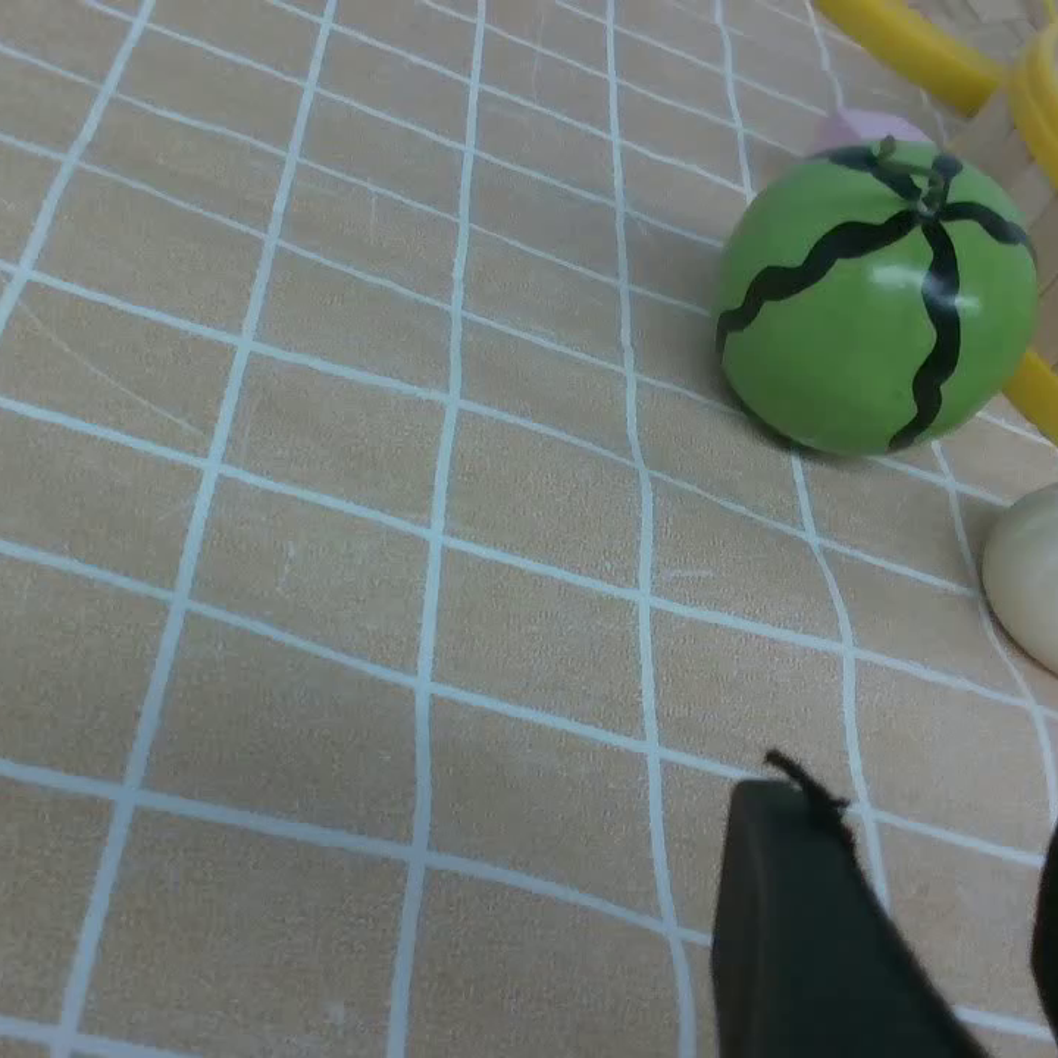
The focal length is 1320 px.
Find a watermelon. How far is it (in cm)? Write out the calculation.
Position in the image: (875, 325)
Edge pixels: (846, 148), (902, 447)
Span in pixels = √((902 − 846)² + (447 − 148)²) = 304 px
True span ≈ 7.2 cm
Depth = focal length × true span ÷ span in pixels = 1320 × 7.2 ÷ 304 = 31.3 cm
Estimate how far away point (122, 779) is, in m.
0.211
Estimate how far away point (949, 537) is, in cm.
34.5
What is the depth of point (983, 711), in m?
0.302
